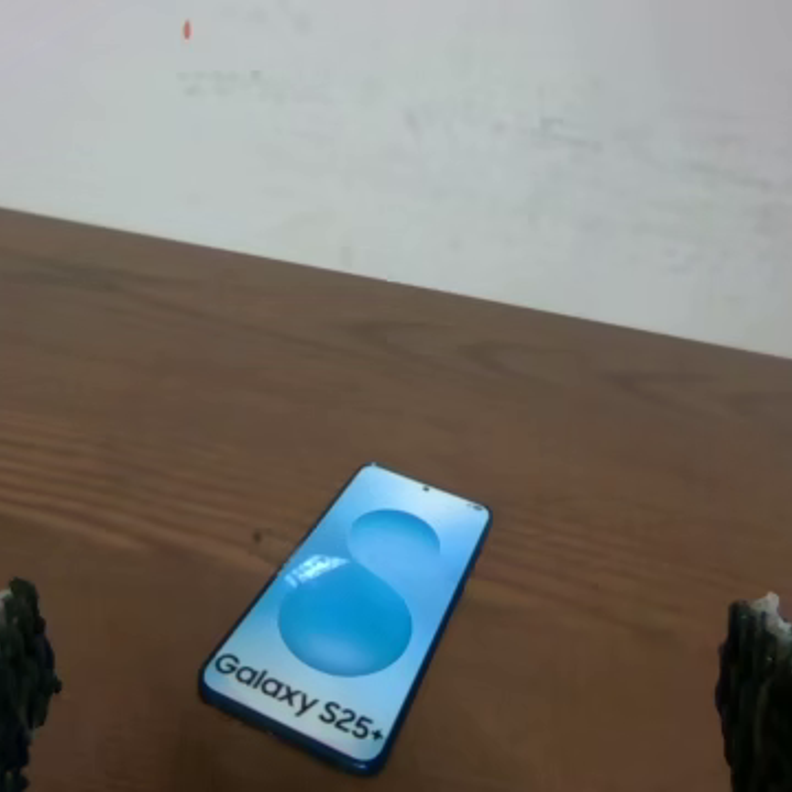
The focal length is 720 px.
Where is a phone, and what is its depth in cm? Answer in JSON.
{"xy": [315, 667], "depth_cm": 26.8}
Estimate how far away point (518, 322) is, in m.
0.59
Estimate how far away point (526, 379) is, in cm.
50.6
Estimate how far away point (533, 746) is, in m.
0.27
